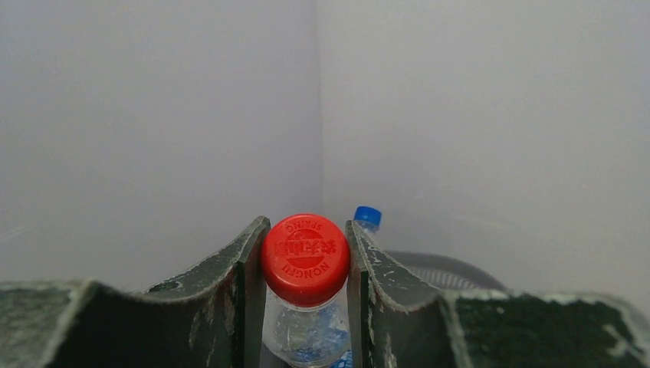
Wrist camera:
The spot at pixel (179,228) appears at a camera distance of 26.7 cm.
The spot at pixel (129,37) lies at roughly 20.7 cm from the camera.
Of the spot at pixel (285,186) and the red cap at (305,259), the one farther from the camera is the spot at pixel (285,186).
When the spot at pixel (413,265) and the spot at pixel (100,179) are compared by distance to the camera, the closer is the spot at pixel (100,179).
Measured from the camera, the spot at pixel (547,221) is 38.8 cm away.
